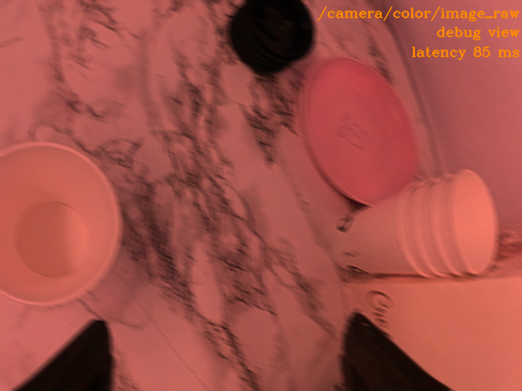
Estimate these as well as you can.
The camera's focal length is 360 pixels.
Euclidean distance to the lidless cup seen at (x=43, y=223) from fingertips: 0.224 metres
